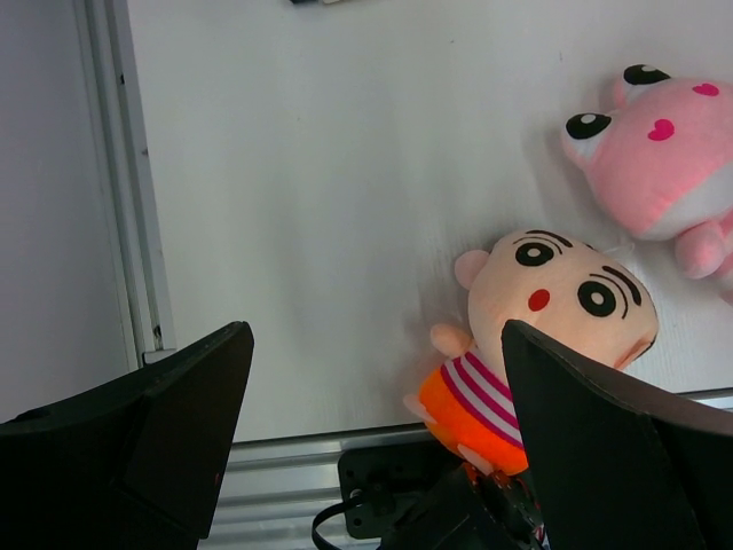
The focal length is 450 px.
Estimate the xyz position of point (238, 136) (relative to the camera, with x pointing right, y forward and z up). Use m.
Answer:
(-0.112, 0.375, 0.117)

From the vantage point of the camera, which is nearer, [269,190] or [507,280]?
[507,280]

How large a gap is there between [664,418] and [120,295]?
0.445 metres

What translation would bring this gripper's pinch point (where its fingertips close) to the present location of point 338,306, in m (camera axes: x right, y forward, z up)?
(-0.029, 0.222, -0.006)

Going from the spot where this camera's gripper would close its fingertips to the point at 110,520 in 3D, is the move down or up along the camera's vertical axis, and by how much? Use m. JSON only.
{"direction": "down", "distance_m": 0.022}

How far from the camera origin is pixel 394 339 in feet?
1.205

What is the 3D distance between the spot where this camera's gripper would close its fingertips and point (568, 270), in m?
0.170

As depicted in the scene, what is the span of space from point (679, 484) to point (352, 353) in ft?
1.041

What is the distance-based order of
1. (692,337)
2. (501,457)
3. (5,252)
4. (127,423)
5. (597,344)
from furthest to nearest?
(692,337)
(5,252)
(501,457)
(597,344)
(127,423)

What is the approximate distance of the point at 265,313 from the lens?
37.8cm

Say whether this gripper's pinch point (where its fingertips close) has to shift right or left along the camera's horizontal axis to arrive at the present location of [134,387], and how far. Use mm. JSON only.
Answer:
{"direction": "left", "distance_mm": 49}

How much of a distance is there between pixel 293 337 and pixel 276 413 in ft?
0.219

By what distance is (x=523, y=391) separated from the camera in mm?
127

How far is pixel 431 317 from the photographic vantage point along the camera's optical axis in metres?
0.364

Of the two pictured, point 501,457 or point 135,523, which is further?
point 501,457

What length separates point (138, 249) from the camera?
40.5cm

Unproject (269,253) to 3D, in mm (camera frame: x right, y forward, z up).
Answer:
(-86, 376, 18)

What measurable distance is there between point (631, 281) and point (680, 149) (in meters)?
0.085

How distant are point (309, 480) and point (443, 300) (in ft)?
0.619

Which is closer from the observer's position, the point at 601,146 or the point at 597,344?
the point at 597,344

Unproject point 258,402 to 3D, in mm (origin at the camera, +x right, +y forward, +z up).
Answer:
(-97, 380, -108)

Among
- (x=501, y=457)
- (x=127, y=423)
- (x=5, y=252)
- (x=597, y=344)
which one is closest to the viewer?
(x=127, y=423)

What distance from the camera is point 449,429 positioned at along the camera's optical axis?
30.2 centimetres

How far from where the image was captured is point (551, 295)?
0.267m

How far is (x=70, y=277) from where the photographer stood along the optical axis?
374 millimetres

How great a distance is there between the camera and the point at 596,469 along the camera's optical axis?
0.278 ft

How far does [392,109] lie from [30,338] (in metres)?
0.329
